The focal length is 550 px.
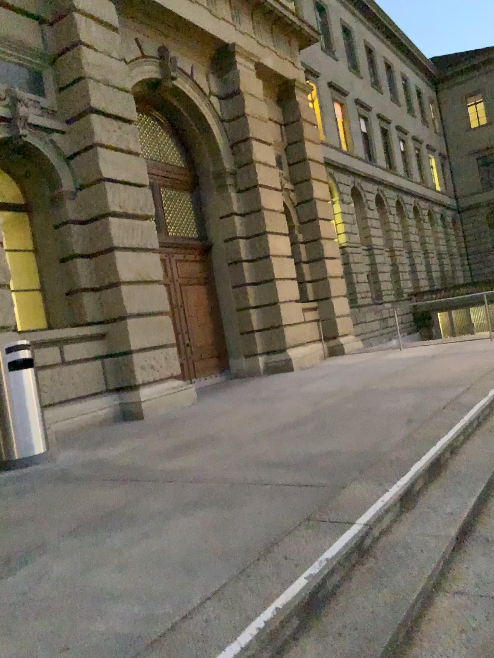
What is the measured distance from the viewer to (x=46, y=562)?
9.00ft

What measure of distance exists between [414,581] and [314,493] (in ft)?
3.13

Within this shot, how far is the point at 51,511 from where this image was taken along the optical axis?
3672mm

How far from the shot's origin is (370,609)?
213 centimetres

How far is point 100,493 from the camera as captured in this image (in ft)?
12.9

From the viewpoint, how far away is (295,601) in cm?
205

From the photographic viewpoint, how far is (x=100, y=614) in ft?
7.02

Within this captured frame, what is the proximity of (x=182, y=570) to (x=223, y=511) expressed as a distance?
74 centimetres

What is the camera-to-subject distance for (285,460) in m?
4.04

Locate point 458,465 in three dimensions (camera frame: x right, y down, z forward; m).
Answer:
(1.43, 0.97, 3.70)

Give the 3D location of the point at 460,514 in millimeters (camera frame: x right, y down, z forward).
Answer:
(1153, 1033, 2941)

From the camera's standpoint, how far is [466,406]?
15.6 feet

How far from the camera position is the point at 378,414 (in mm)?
4906

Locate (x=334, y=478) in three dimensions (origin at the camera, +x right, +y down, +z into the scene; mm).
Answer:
(552, 974, 3410)
